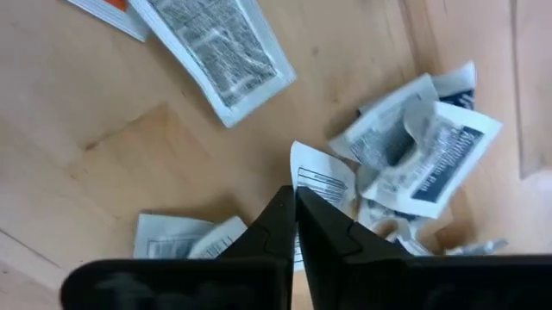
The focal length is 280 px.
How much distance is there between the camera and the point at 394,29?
104 millimetres

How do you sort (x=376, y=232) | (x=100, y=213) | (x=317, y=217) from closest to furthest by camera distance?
(x=317, y=217) < (x=100, y=213) < (x=376, y=232)

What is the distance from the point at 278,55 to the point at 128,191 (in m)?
0.075

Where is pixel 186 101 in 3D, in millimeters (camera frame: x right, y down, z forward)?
(-30, -19, 97)

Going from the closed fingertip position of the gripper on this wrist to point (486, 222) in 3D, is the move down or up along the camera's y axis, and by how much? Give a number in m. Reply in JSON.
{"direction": "down", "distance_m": 0.023}

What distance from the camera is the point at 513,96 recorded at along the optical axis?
13.2 centimetres

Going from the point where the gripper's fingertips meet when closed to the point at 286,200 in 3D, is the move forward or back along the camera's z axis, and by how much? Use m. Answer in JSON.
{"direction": "back", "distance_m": 0.018}

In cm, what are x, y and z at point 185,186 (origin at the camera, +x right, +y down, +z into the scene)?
(-3.5, 1.3, 11.1)

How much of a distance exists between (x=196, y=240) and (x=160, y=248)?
14 millimetres

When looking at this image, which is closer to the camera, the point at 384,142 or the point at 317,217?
the point at 317,217

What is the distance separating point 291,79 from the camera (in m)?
0.102

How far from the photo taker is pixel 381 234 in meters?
0.150

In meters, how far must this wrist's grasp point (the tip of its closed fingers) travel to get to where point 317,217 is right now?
0.031

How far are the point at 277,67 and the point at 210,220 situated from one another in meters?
0.070

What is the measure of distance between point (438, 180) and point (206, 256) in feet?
0.340

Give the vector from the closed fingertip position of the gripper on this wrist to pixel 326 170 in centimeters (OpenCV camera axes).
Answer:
(1.1, -1.2, 1.1)

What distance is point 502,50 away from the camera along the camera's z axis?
119 millimetres

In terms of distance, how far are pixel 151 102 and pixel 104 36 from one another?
0.90 inches

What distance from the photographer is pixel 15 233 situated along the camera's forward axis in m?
0.103

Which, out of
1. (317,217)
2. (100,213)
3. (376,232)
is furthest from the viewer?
(376,232)

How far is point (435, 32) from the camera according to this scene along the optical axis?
0.355 feet

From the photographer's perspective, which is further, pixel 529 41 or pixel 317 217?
pixel 529 41

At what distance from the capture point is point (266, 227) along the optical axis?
7.1 cm

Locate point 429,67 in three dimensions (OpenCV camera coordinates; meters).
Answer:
(0.064, -0.036, 0.115)

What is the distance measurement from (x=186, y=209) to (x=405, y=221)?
10.6 centimetres

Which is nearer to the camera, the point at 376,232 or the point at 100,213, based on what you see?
the point at 100,213

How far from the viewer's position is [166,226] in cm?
11.3
